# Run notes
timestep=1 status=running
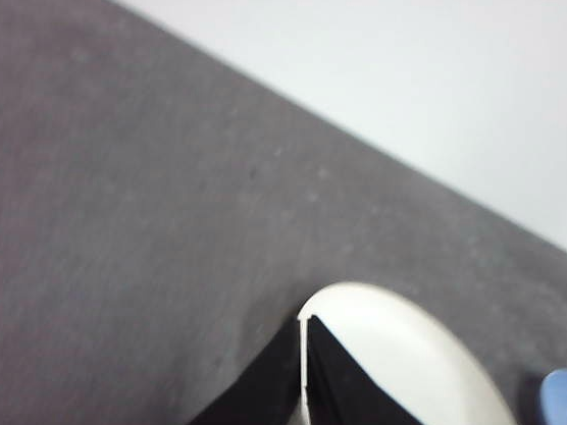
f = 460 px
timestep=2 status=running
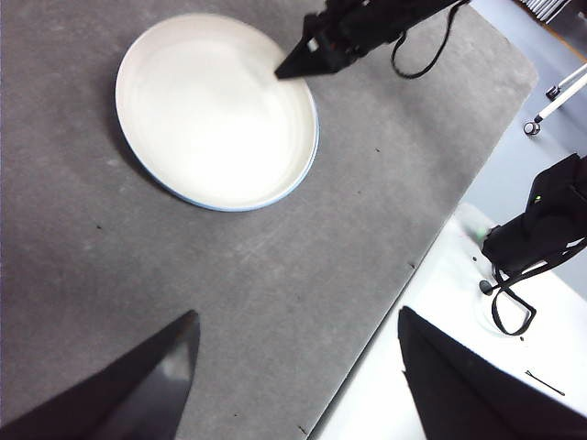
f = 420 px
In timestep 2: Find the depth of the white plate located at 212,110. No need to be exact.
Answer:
0.47 metres
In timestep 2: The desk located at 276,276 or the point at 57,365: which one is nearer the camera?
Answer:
the point at 57,365
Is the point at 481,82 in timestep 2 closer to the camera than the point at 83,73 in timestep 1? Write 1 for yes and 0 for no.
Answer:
0
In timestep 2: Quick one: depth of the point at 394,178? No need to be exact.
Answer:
0.54 metres
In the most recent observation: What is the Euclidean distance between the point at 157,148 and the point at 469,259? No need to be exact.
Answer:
0.39 metres
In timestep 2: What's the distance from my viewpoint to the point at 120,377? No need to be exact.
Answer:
0.08 metres
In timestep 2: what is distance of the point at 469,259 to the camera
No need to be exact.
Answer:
0.52 metres
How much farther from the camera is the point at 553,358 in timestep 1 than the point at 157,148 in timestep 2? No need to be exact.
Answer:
0.12 metres
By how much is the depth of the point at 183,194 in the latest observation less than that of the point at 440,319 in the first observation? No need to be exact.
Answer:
0.08 metres
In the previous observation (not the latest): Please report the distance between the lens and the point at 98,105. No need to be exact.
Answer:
0.46 metres
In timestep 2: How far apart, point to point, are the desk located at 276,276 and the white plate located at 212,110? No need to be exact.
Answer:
0.20 metres
